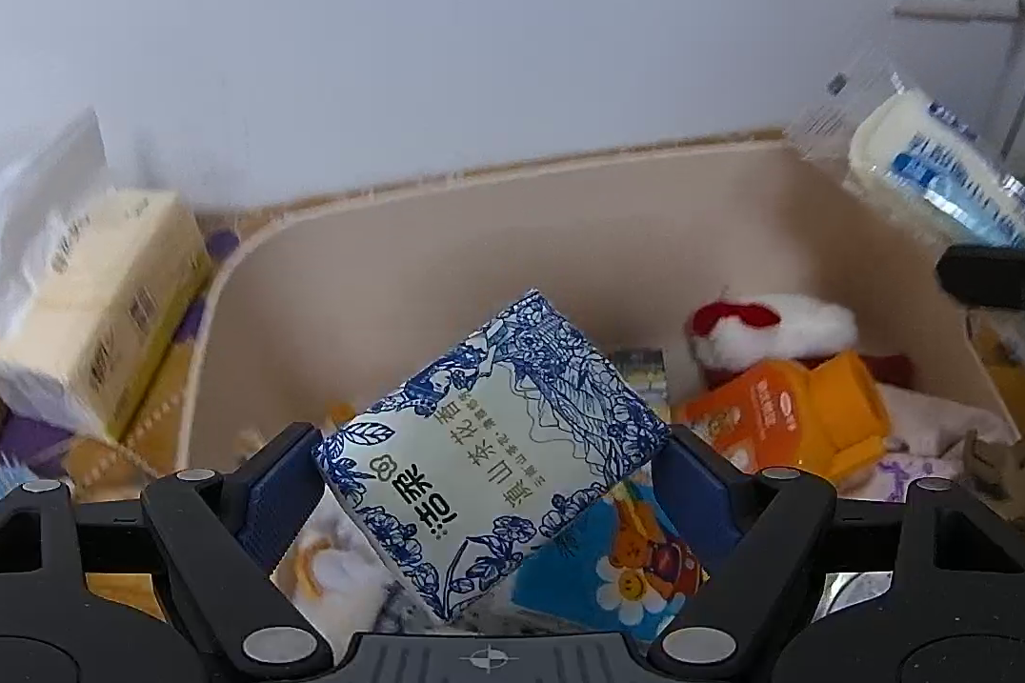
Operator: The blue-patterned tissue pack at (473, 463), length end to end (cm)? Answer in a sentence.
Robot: Taking its longest dimension, the blue-patterned tissue pack at (473, 463) measures about 5.6 centimeters.
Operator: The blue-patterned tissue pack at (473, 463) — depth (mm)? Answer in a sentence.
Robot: Seen from the camera, the blue-patterned tissue pack at (473, 463) lies at a depth of 128 millimeters.
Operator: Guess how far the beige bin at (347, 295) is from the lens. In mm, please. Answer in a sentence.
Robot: The range from the camera to the beige bin at (347, 295) is 250 millimeters.
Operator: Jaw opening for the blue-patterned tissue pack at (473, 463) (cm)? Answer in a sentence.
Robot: The blue-patterned tissue pack at (473, 463) is approximately 4.0 centimeters in width.
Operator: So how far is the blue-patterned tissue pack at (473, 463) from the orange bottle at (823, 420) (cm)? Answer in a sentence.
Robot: distance from the blue-patterned tissue pack at (473, 463) to the orange bottle at (823, 420) is roughly 15.2 centimeters
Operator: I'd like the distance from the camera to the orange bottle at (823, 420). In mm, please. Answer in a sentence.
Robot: The camera is separated from the orange bottle at (823, 420) by 223 millimeters.
